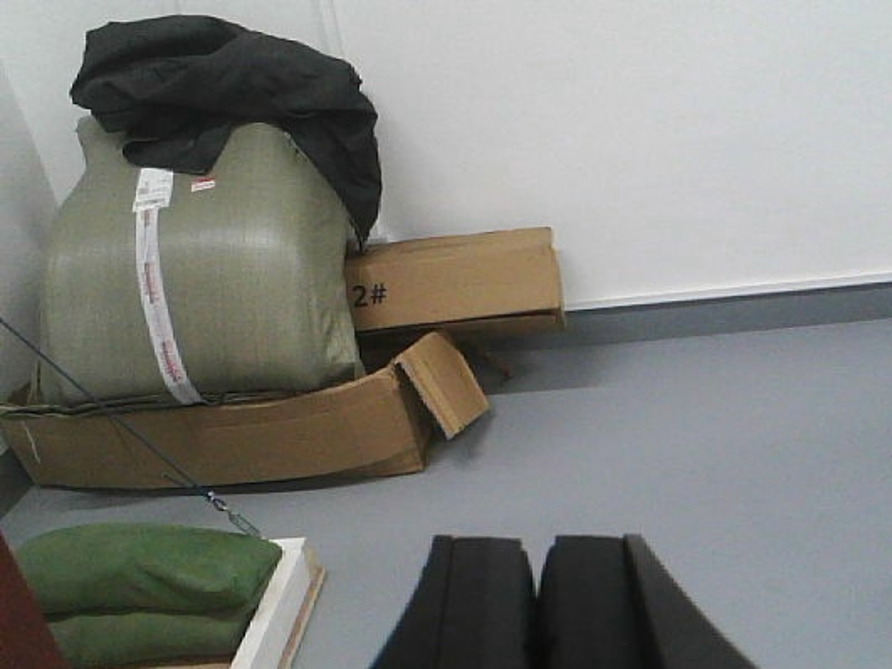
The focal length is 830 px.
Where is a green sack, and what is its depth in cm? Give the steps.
Location: (94, 567)
Endpoints: (148, 524), (149, 608)
Size in pixels = √((149 - 148)² + (608 - 524)²) = 84 px
Real size ≈ 14.4 cm
Distance from the camera = focal length × real size / size in pixels = 830 × 14.4 / 84 = 142.3 cm
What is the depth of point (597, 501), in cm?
164.2
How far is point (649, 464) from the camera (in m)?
1.729
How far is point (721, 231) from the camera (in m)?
2.084
